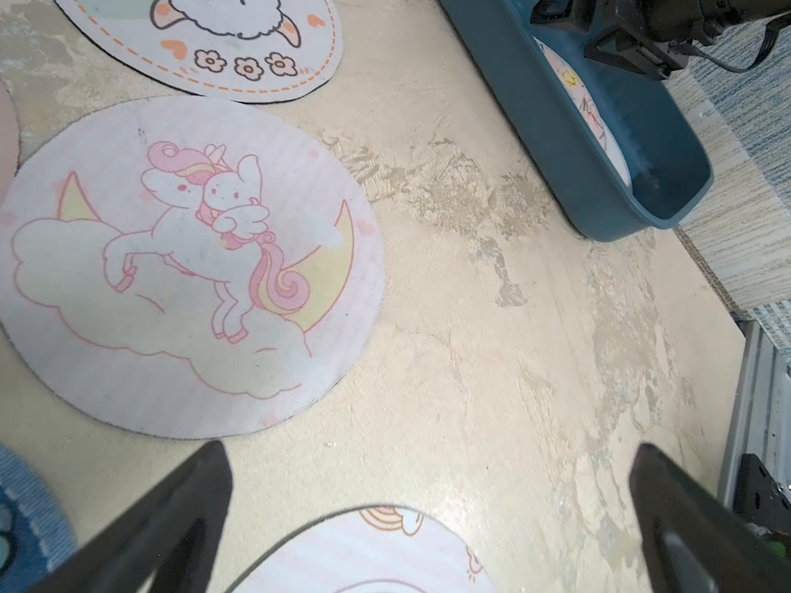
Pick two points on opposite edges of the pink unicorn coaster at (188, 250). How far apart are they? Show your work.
Real size ≈ 16.9 cm
Edges: (186, 97), (186, 438)
Apparent size = 438 - 97 = 341 px
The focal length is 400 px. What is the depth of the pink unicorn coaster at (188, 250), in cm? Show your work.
Distance = focal length × real size / apparent size = 400 × 16.9 / 341 = 19.8 cm
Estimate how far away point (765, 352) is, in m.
0.508
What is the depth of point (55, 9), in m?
0.208
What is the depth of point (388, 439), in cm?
21.6
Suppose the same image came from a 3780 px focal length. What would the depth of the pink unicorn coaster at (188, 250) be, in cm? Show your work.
Distance = focal length × real size / apparent size = 3780 × 16.9 / 341 = 187.3 cm
